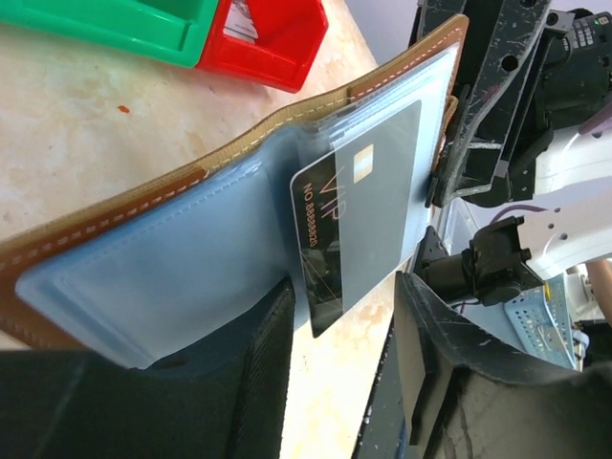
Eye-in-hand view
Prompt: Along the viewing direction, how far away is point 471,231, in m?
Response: Roughly 0.790m.

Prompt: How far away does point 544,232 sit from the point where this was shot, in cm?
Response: Roughly 42.6cm.

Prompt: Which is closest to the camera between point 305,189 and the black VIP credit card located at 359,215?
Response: Point 305,189.

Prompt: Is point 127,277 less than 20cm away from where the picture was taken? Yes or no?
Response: Yes.

